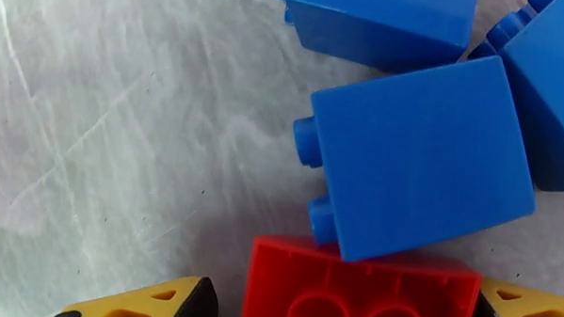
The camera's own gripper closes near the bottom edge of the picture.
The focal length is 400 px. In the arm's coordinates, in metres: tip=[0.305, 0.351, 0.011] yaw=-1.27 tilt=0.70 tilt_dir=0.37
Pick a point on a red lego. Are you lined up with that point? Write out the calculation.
Red lego: pixel (360, 311)
Going straight down, the gripper lands at: (341, 299)
Error right in the image ≈ 0.004 m
Error up in the image ≈ 0.003 m
Image right, in the arm's axes = (cos(yaw), sin(yaw)) = (cos(-1.27), sin(-1.27)) = (0.296, -0.955)
Image up, in the arm's axes = (-sin(yaw), cos(yaw)) = (0.955, 0.296)
Move = error right × image right + error up × image up = 0.004 × (0.296, -0.955) + 0.003 × (0.955, 0.296) = (0.004, -0.003) m
Goal = tip + move = (0.305, 0.351) + (0.004, -0.003) = (0.309, 0.348) m
Distance to move = √(0.004² + (-0.003)²) = 0.005 m
Lined up (within 0.02 m)? 0.005 < 0.02, so yes
